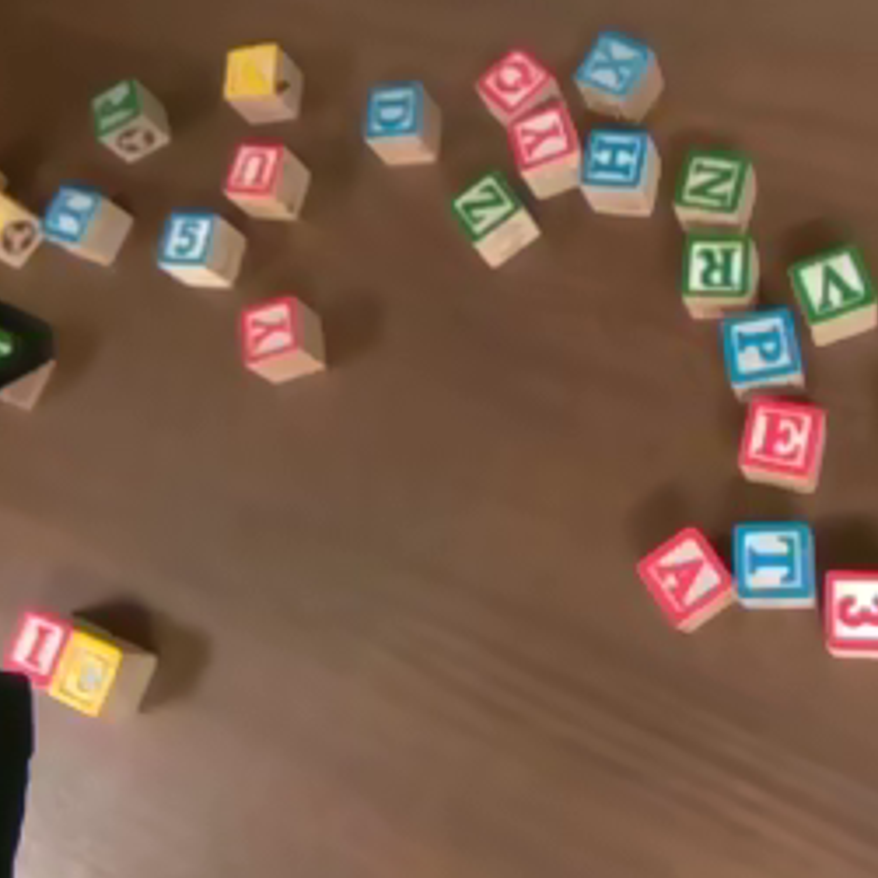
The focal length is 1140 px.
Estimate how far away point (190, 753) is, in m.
0.52
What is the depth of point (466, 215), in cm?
55.2
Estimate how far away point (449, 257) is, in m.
0.58
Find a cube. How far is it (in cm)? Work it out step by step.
Position in the image: (687, 578)
Endpoints: (664, 544), (713, 617)
Span in pixels = sqrt((713 - 664)^2 + (617 - 544)^2) = 88 px
Physical span ≈ 3.4 cm
Depth = focal length * physical span / span in pixels = 1140 * 3.4 / 88 = 44.0 cm
